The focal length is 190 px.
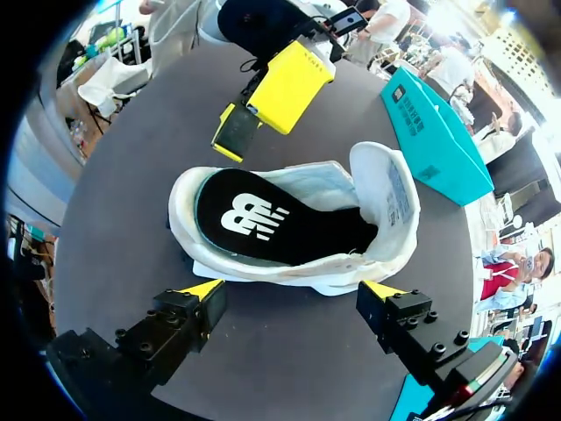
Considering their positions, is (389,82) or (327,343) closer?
(327,343)

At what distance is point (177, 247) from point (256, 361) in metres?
0.161

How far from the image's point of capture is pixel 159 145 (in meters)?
0.216

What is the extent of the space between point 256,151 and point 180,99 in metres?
0.212

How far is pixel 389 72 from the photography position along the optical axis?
5.571ft

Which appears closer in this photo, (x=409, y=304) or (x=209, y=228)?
(x=409, y=304)

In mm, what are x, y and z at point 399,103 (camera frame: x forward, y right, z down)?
(377, 291, -307)

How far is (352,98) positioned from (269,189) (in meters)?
0.426

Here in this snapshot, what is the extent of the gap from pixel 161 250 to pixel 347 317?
245mm

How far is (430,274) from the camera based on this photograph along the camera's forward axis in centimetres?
27.1

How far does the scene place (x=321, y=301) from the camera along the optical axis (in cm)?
20.6

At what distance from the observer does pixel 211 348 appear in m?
0.152

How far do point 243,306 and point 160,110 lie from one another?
0.360 metres

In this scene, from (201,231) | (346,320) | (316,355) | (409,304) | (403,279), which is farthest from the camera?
(403,279)

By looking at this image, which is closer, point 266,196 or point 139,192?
point 266,196

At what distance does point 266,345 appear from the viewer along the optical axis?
171 mm

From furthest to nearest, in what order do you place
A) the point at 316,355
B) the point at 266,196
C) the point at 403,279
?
the point at 403,279 → the point at 316,355 → the point at 266,196

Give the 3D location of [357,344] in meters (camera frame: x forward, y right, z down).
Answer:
(0.196, 0.087, 0.175)

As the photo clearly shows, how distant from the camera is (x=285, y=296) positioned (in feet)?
0.649

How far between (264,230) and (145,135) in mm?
280

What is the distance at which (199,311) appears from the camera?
0.224 ft

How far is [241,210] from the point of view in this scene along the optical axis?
12.3 cm

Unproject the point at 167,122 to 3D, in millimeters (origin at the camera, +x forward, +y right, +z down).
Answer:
(232, -215, -160)
